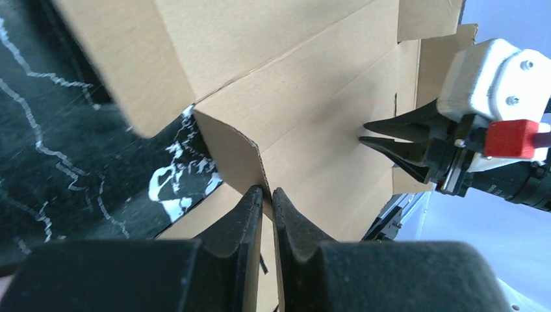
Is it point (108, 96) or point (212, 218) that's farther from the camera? point (212, 218)
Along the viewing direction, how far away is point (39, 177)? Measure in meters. 0.119 metres
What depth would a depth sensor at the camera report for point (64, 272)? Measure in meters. 0.031 metres
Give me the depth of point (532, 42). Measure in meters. 0.428 metres
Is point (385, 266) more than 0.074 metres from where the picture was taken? no
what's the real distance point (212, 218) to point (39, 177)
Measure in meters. 0.102 metres
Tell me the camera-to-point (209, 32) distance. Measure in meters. 0.153 metres
